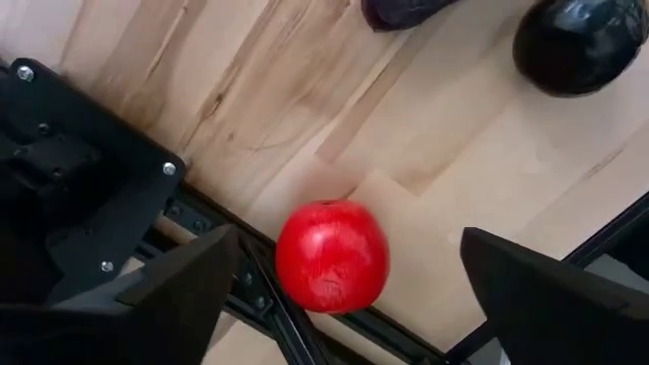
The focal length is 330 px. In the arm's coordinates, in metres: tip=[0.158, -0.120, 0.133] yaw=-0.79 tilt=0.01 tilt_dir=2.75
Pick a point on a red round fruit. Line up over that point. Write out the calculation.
Red round fruit: at (332, 257)
Going straight down, the gripper lands at: (341, 138)
Gap right in the picture: about -0.008 m
Gap up in the picture: about -0.067 m
Picture right, in the arm's axes = (cos(yaw), sin(yaw)) = (cos(-0.79), sin(-0.79)) = (0.704, -0.710)
Picture up, in the arm's axes = (-sin(yaw), cos(yaw)) = (0.710, 0.704)
Move = gap right * picture right + gap up * picture up = -0.008 * (0.704, -0.710) + (-0.067) * (0.710, 0.704) = (-0.053, -0.041) m
New position = tip + move = (0.158, -0.120) + (-0.053, -0.041) = (0.105, -0.161) m
Distance to move = sqrt((-0.053)^2 + (-0.041)^2) = 0.067 m
Already lined up (within 0.02 m)? 0.067 >= 0.02, so no
